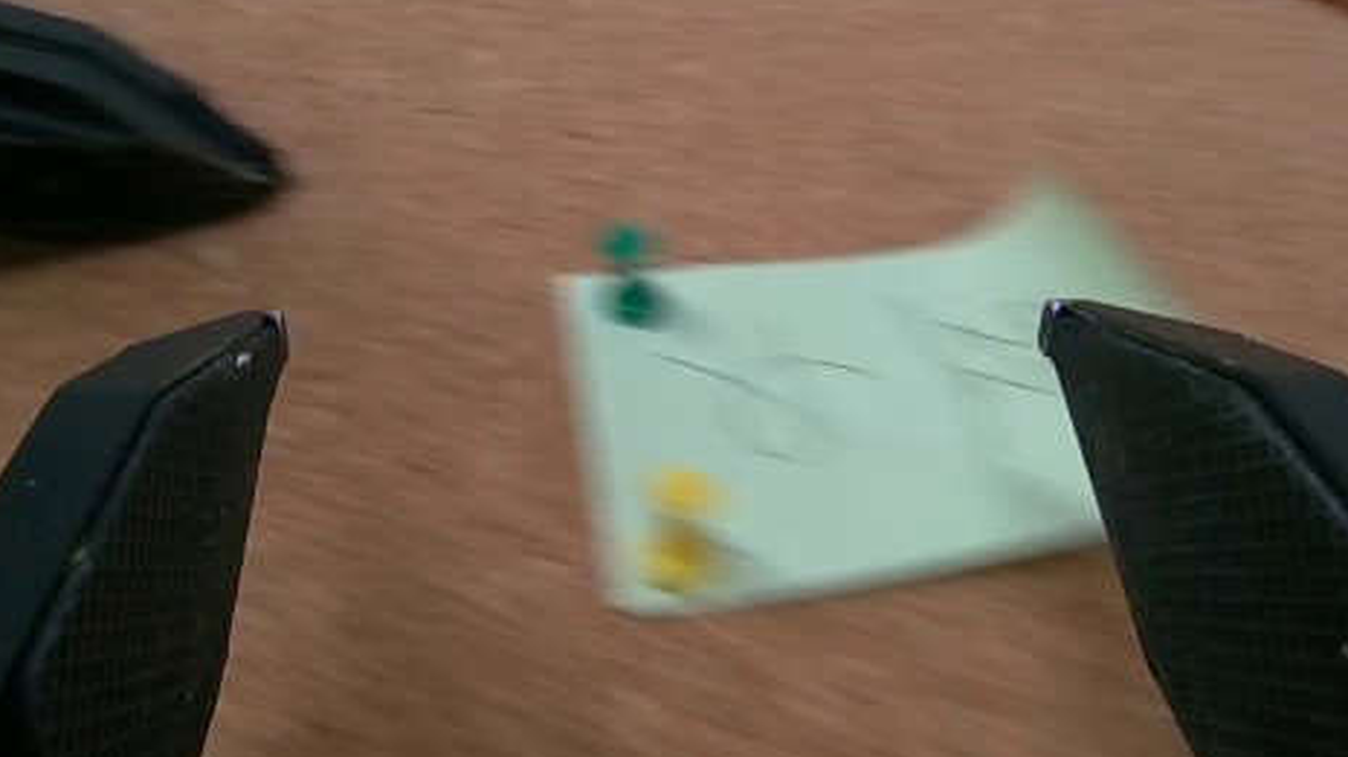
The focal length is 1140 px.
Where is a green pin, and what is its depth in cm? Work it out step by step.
Location: (636, 300)
Opposite edges: (626, 223), (637, 327)
Size in pixels = √((637 - 626)² + (327 - 223)²) = 105 px
Real size ≈ 1.5 cm
Distance = focal length × real size / size in pixels = 1140 × 1.5 / 105 = 16.3 cm
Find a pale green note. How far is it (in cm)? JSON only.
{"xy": [868, 401], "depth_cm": 14.4}
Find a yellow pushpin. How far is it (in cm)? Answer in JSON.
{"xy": [679, 558], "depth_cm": 12.8}
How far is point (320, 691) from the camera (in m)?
0.118
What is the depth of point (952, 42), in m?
0.203
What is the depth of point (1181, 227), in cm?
16.7
